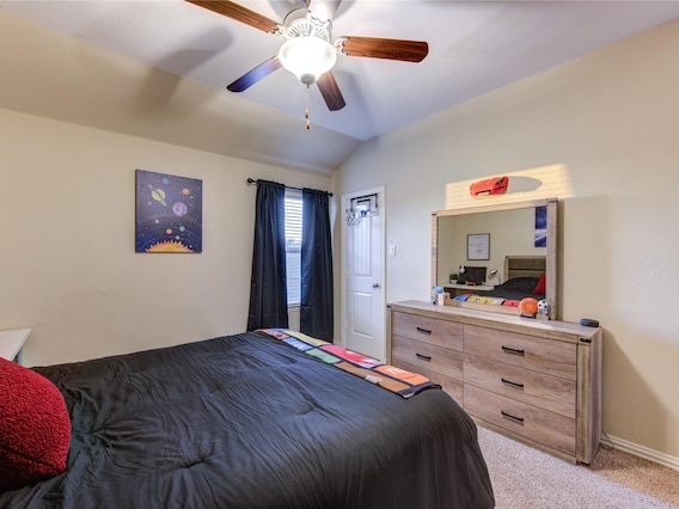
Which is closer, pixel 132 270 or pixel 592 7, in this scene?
pixel 592 7

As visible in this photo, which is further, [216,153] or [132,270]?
[216,153]

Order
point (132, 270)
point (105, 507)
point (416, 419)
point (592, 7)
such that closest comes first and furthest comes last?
point (105, 507)
point (416, 419)
point (592, 7)
point (132, 270)

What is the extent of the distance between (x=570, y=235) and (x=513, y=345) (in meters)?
0.91

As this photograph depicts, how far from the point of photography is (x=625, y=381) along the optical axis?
2.13m

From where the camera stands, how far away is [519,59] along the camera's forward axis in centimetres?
227

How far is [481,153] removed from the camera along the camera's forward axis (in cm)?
284

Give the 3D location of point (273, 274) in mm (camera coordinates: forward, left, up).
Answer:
(3507, 755, -222)

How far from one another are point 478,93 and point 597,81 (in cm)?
78

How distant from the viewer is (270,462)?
2.95 feet

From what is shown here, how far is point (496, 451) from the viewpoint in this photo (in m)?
2.09

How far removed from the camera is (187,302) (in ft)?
9.86

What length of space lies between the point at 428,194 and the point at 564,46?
1441 millimetres

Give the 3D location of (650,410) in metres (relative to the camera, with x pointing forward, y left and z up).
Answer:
(2.04, -1.92, -0.97)

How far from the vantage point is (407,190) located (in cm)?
340

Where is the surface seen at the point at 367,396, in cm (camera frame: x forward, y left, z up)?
(129, -11, -58)

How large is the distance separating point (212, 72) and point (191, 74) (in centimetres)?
17

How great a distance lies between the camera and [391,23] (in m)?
1.86

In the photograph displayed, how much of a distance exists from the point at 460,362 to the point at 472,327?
296 millimetres

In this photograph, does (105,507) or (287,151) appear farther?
(287,151)

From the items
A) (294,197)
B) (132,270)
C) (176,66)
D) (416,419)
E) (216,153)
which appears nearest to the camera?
(416,419)

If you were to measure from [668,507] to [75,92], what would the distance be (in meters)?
4.40

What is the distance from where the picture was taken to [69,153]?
241 cm
